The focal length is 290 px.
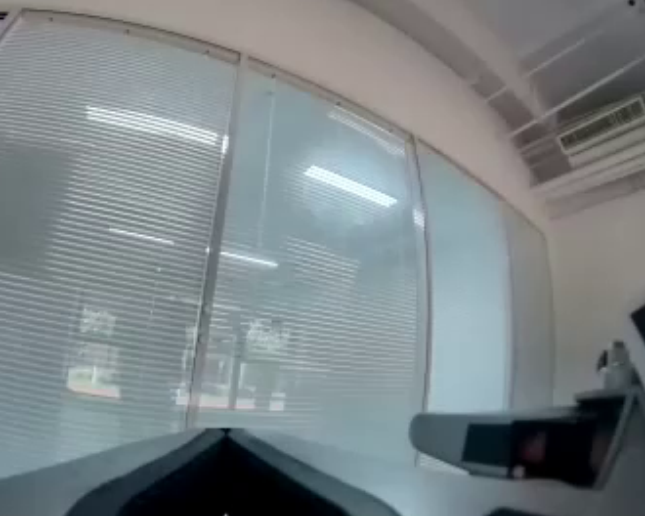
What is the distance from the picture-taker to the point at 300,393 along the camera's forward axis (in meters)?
1.100

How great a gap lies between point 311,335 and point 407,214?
3.092ft

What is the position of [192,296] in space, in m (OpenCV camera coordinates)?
(-0.442, 0.132, 0.942)

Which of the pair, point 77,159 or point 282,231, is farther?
point 282,231

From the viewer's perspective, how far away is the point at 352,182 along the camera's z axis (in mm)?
1541

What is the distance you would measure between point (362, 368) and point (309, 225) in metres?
0.673

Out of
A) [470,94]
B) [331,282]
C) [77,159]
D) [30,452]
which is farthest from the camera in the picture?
[470,94]

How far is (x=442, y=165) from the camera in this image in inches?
84.45

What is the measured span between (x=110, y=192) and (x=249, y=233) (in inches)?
21.63

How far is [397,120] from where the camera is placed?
6.413ft

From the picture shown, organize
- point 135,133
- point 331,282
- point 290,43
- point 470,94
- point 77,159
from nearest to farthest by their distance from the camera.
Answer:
point 77,159, point 135,133, point 331,282, point 290,43, point 470,94

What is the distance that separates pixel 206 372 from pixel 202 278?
33.5cm

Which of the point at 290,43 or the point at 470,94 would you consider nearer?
the point at 290,43

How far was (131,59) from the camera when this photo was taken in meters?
1.009

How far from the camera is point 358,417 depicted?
4.086 ft

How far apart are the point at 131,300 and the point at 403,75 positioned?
97.72 inches

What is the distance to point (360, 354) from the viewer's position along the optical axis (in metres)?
1.320

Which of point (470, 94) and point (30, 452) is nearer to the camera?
point (30, 452)

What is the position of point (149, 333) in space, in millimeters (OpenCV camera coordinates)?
(-552, 249, 824)

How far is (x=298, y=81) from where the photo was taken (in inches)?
60.22

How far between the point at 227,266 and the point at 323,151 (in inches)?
31.48

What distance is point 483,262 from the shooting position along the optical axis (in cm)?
216.1

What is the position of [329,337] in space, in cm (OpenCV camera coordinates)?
(3.7, 32.9, 123.8)
